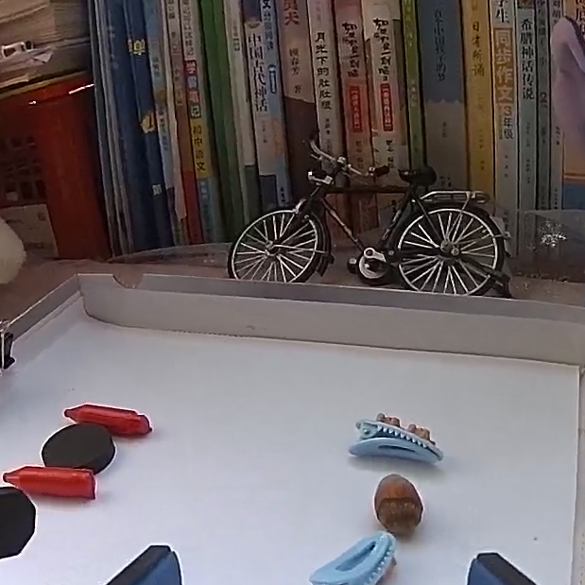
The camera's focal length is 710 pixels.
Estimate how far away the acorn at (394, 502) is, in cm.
26.2
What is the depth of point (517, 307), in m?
0.336
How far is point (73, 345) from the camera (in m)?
0.389
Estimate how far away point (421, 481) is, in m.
0.279
